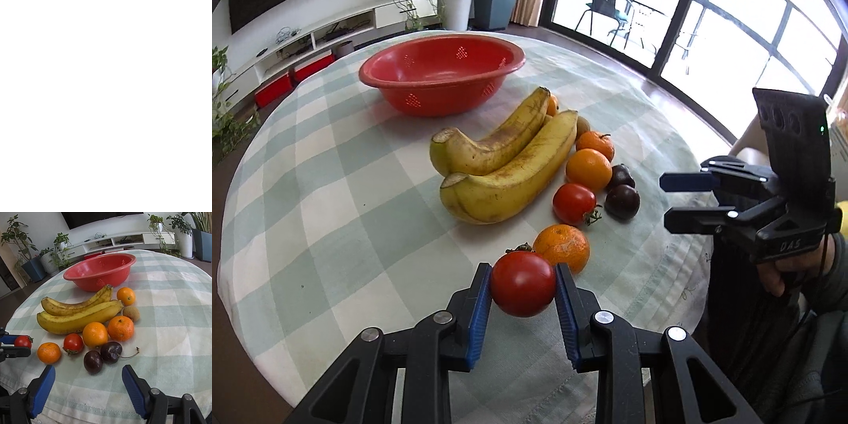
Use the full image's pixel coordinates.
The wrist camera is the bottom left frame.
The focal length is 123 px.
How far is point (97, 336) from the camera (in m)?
0.17
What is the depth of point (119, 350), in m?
0.15
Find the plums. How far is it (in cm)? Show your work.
Pixel: (93, 362)
Edges: (87, 352), (98, 372)
Span in pixels = sqrt((98 - 87)**2 + (372 - 352)**2) = 23 px
Actual span ~ 3.0 cm
Depth = focal length * actual span / span in pixels = 123 * 3.0 / 23 = 16.0 cm
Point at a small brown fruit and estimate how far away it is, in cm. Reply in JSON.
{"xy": [131, 314], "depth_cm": 18.2}
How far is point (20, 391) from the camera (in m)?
0.07
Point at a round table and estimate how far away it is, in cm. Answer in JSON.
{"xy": [187, 336], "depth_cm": 13.9}
